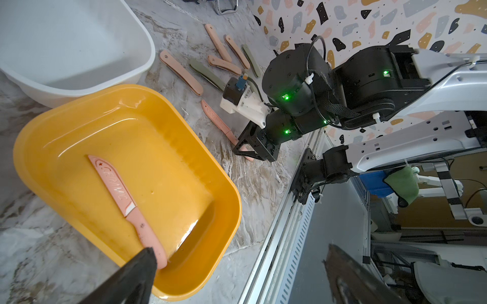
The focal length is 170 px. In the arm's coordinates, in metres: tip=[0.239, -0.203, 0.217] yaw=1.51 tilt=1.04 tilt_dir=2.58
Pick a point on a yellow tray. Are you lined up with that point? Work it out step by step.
Yellow tray: at (122, 125)
Where the gripper would land if lowered vertically: (152, 242)
Error right in the picture: about -0.067 m
Error up in the picture: about 0.149 m
Picture right, in the arm's axes = (cos(yaw), sin(yaw)) = (cos(1.51), sin(1.51)) = (0.061, 0.998)
Picture up, in the arm's axes = (-sin(yaw), cos(yaw)) = (-0.998, 0.061)
Move = error right * picture right + error up * picture up = -0.067 * (0.061, 0.998) + 0.149 * (-0.998, 0.061) = (-0.153, -0.058) m
New position = tip + move = (0.239, -0.203) + (-0.153, -0.058) = (0.086, -0.261) m
Length of the move = sqrt((-0.153)^2 + (-0.058)^2) = 0.164 m
Lined up (within 0.02 m)? 0.164 >= 0.02, so no
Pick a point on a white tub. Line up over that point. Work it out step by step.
White tub: at (76, 46)
Where the gripper would land if lowered vertically: (152, 242)
Error right in the picture: about -0.142 m
Error up in the picture: about 0.239 m
Picture right, in the arm's axes = (cos(yaw), sin(yaw)) = (cos(1.51), sin(1.51)) = (0.061, 0.998)
Picture up, in the arm's axes = (-sin(yaw), cos(yaw)) = (-0.998, 0.061)
Move = error right * picture right + error up * picture up = -0.142 * (0.061, 0.998) + 0.239 * (-0.998, 0.061) = (-0.247, -0.127) m
New position = tip + move = (0.239, -0.203) + (-0.247, -0.127) = (-0.008, -0.330) m
Length of the move = sqrt((-0.247)^2 + (-0.127)^2) = 0.278 m
Lined up before moving (within 0.02 m)? 0.278 >= 0.02, so no
